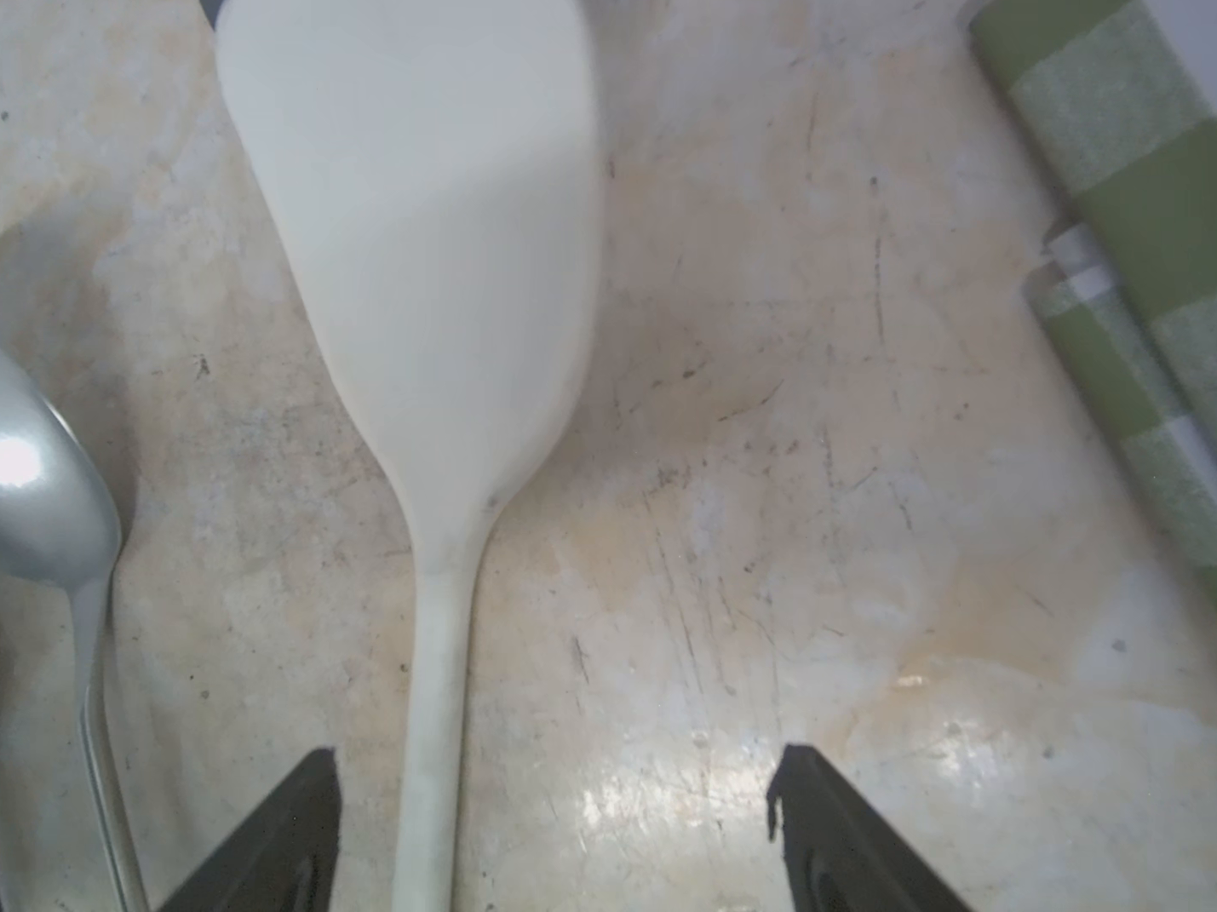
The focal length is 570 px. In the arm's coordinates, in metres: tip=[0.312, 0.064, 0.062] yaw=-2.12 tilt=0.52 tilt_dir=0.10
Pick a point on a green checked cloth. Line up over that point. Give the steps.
Green checked cloth: at (1185, 54)
Where the gripper would land: (635, 640)
Offset right in the image ≈ 0.095 m
Offset up in the image ≈ 0.112 m
Image right, in the arm's axes = (cos(yaw), sin(yaw)) = (cos(-2.12), sin(-2.12)) = (-0.522, -0.853)
Image up, in the arm's axes = (-sin(yaw), cos(yaw)) = (0.853, -0.522)
Move = offset right × image right + offset up × image up = 0.095 × (-0.522, -0.853) + 0.112 × (0.853, -0.522) = (0.046, -0.139) m
New position = tip + move = (0.312, 0.064) + (0.046, -0.139) = (0.358, -0.075) m
Length of the move = √(0.046² + (-0.139)²) = 0.146 m
Lined up to begin with (within 0.02 m)? 0.146 ≥ 0.02, so no
